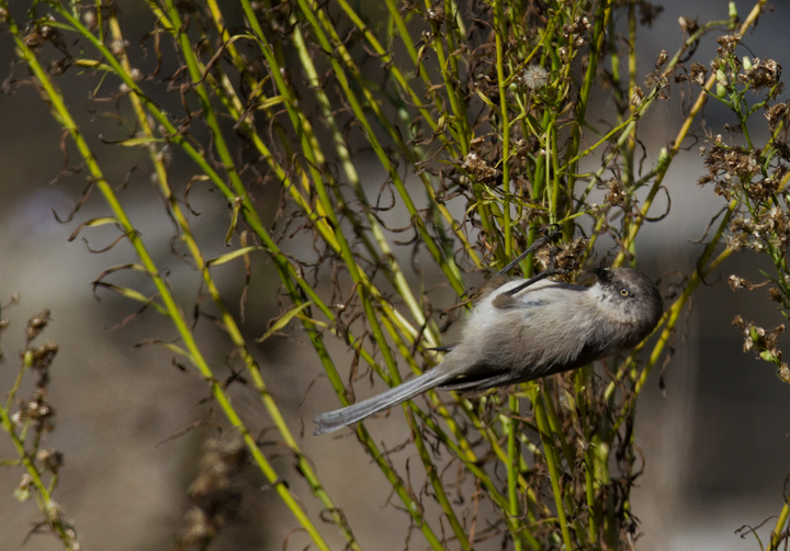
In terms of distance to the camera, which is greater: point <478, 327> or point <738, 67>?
Point <478, 327>

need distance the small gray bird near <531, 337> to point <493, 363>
0.013 metres

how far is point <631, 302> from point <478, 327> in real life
0.043 metres

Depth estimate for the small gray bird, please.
0.253 metres

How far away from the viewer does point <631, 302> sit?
0.246 metres

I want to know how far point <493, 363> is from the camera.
0.251 metres

